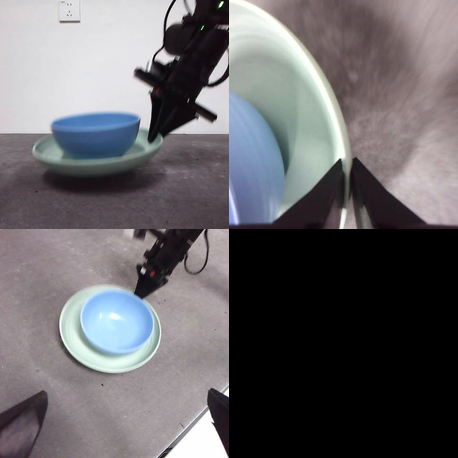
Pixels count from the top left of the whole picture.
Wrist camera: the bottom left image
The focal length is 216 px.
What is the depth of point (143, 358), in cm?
43.5
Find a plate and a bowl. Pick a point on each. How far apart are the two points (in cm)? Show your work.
Plate: at (75, 341), depth ≈ 43.9 cm
Bowl: at (115, 322), depth ≈ 47.8 cm
Difference in the image plane ≈ 9.1 cm
Depth difference = 47.8 − 43.9 = 3.9 cm
Straight-line distance = √(difference in the image plane² + depth difference²) = √(9.1² + 3.9²) = 9.9 cm
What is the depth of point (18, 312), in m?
0.486
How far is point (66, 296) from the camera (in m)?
0.538
